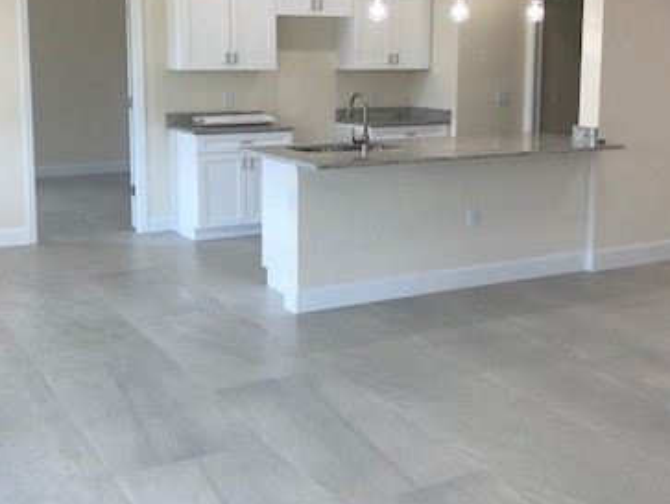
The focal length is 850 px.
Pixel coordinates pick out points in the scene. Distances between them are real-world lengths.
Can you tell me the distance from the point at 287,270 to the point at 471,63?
3.46 m

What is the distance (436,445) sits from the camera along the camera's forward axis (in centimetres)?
338

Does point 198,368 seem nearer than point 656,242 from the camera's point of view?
Yes

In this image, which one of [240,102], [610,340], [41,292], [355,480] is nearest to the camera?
[355,480]

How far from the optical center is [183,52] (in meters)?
6.72

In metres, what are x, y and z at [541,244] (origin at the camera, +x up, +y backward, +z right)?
(0.05, -5.92, 1.43)

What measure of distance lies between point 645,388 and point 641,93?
2.76 metres

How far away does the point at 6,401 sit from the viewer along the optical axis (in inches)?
148

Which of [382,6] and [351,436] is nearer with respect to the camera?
[351,436]

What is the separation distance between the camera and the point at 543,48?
846 centimetres

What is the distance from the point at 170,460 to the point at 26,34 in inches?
172

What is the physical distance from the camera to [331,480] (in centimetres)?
311

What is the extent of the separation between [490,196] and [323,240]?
4.19 feet

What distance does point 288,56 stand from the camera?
7512mm

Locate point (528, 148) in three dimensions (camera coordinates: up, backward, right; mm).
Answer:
(670, -5484, 1254)

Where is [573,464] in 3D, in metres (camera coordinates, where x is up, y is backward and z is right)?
(-0.78, -3.24, 0.88)

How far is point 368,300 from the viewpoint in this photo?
5276 mm

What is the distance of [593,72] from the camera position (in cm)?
574

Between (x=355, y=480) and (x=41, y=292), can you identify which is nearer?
(x=355, y=480)

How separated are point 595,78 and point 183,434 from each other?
12.5 ft

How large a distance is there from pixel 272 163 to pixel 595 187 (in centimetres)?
231

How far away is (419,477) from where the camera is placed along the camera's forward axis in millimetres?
3137

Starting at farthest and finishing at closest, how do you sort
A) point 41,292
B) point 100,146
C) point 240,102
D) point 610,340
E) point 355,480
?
point 100,146 → point 240,102 → point 41,292 → point 610,340 → point 355,480
